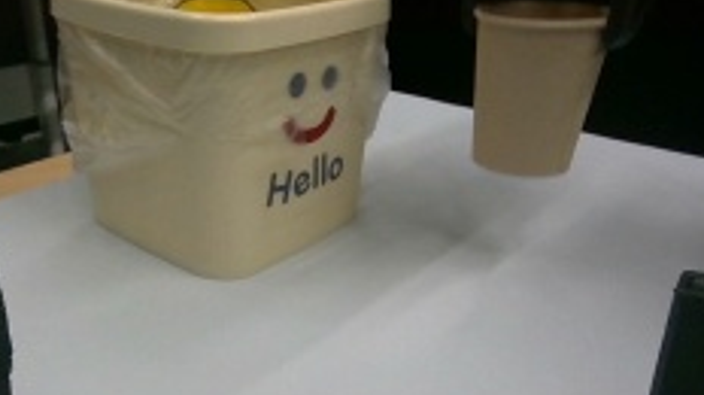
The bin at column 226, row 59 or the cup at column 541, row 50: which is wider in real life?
The bin
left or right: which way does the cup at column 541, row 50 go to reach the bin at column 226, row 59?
Left
